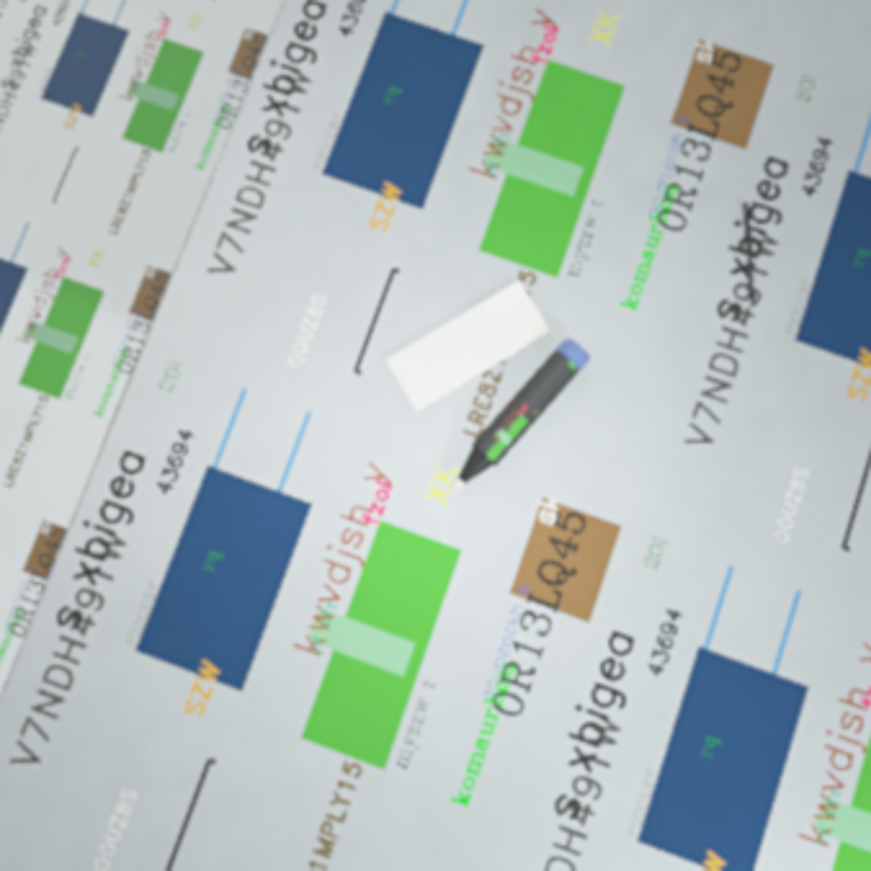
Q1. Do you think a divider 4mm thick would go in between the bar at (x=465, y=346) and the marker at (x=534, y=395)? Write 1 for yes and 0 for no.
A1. 1

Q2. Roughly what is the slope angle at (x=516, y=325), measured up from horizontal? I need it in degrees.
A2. about 0°

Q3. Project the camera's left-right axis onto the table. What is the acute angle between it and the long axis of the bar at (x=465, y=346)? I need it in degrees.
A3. about 31°

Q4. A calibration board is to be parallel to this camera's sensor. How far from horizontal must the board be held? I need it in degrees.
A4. about 6°

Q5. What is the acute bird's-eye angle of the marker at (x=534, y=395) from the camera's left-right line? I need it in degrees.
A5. about 48°

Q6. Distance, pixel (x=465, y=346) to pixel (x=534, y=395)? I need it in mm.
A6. about 44mm

